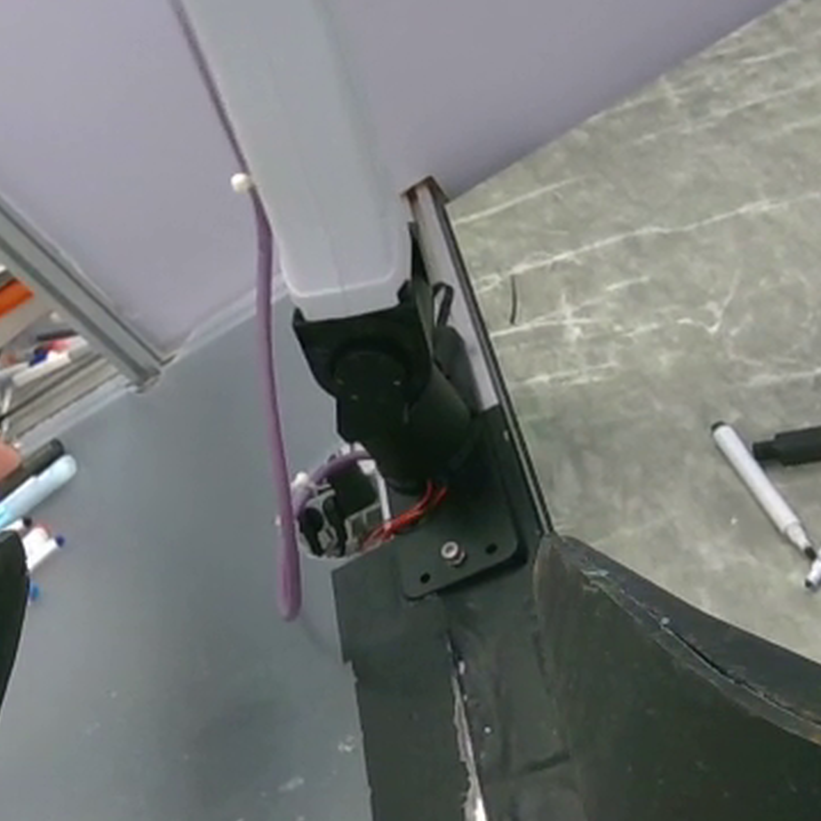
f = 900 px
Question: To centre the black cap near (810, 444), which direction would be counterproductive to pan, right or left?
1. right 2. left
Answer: 2. left

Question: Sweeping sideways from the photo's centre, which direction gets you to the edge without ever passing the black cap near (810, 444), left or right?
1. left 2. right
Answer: 1. left

